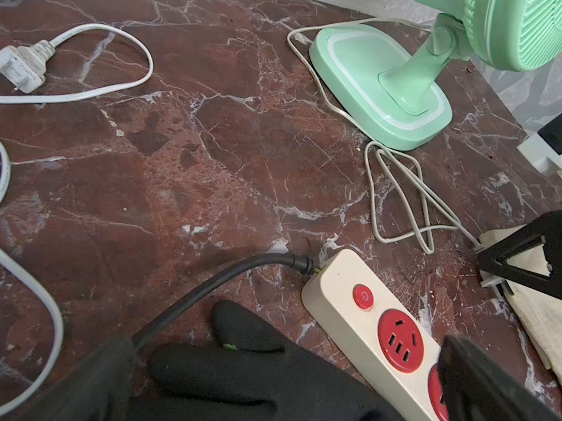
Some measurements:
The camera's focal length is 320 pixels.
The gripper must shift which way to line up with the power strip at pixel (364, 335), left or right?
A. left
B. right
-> B. right
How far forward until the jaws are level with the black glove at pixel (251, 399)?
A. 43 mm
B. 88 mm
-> A. 43 mm
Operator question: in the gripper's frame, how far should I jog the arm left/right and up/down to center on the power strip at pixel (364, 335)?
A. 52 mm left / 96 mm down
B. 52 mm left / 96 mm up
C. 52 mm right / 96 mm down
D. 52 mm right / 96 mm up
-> C. 52 mm right / 96 mm down
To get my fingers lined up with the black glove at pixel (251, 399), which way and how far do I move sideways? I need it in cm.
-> 1.9 cm left
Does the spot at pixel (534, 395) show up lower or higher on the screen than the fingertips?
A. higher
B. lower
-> B. lower
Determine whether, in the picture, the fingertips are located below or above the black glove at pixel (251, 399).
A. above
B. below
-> A. above
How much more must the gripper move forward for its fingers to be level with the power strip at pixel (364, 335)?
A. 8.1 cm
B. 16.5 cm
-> A. 8.1 cm
